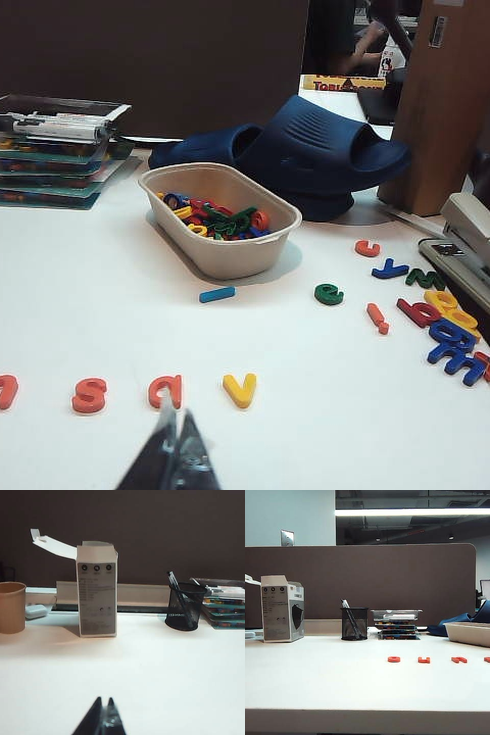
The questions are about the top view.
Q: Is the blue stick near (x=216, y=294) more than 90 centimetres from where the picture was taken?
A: nope
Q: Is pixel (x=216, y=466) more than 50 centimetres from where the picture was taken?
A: nope
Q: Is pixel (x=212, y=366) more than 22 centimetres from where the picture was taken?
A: yep
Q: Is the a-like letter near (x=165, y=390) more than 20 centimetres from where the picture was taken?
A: yep
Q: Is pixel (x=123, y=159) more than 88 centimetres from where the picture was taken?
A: nope
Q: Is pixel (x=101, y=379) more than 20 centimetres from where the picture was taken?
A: yep
